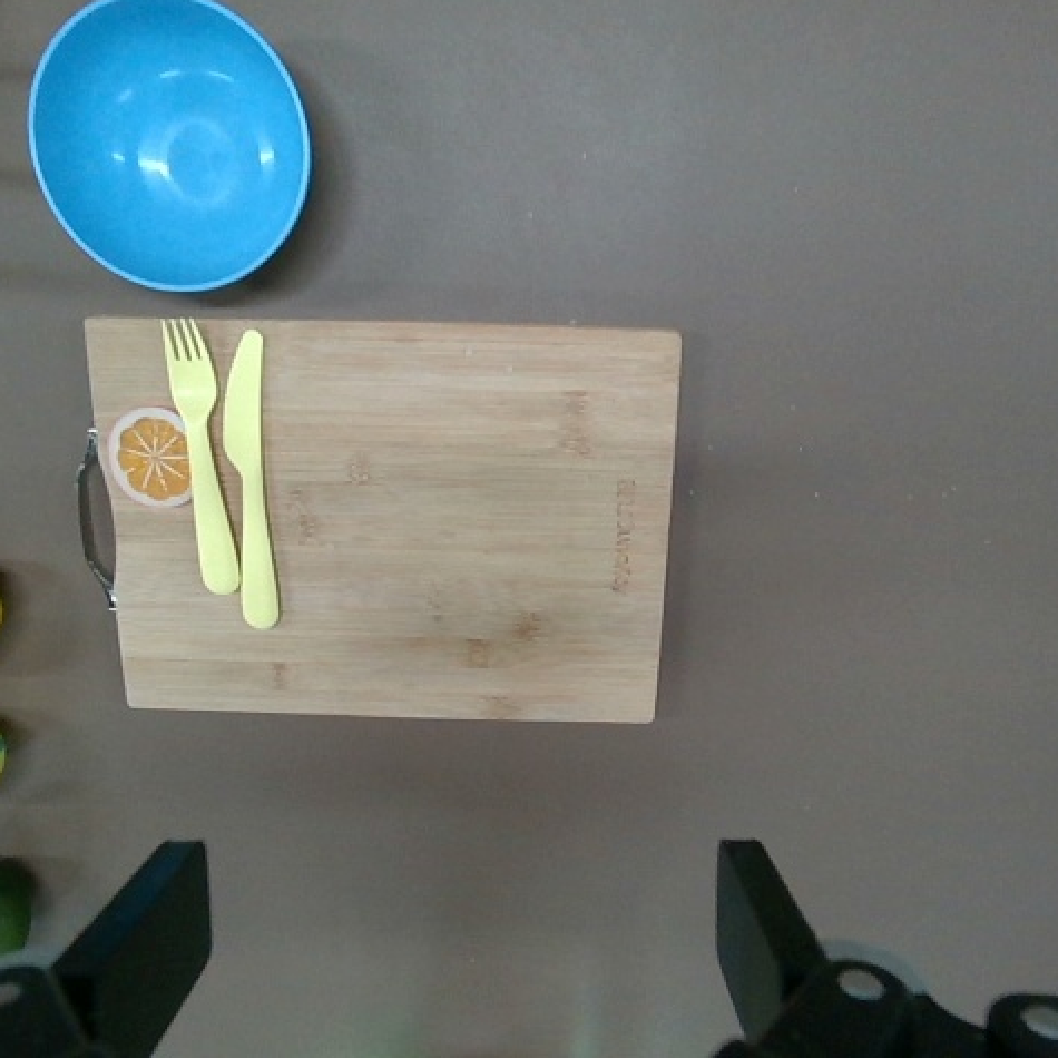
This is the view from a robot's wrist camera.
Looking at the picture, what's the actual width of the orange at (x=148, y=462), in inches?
1.8
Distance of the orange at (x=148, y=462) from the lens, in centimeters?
48.8
